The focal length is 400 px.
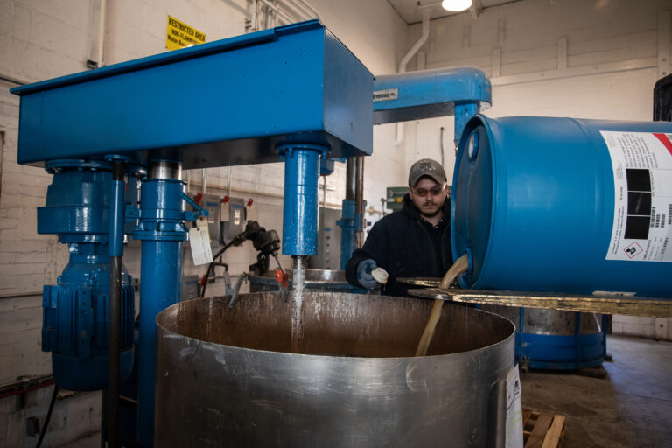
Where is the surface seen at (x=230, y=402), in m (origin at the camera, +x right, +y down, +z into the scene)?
(-0.16, 0.26, 0.58)

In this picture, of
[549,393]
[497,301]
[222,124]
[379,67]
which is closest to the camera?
[497,301]

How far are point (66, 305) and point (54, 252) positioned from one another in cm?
98

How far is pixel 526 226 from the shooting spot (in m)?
0.78

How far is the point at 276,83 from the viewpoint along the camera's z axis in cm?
86

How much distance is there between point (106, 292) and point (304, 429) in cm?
99

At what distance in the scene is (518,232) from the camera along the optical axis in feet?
2.56

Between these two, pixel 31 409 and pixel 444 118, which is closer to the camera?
pixel 31 409

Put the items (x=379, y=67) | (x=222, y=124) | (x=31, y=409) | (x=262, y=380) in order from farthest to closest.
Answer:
(x=379, y=67)
(x=31, y=409)
(x=222, y=124)
(x=262, y=380)

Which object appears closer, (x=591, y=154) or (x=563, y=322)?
(x=591, y=154)

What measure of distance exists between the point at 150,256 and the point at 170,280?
9cm

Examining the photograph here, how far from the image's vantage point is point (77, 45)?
2027 mm

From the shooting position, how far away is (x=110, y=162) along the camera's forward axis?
121 centimetres

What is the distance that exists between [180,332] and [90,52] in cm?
189

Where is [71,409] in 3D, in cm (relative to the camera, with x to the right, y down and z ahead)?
(-137, 96, 206)

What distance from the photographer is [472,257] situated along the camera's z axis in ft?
3.10

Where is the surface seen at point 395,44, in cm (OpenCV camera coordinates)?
(88, -266, 589)

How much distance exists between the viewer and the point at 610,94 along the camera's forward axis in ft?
16.5

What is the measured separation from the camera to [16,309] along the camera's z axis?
73.0 inches

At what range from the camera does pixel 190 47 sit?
964 mm

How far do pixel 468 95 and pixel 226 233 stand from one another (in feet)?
6.23

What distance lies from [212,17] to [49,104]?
1.97 m

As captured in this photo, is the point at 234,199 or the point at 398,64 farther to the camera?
the point at 398,64
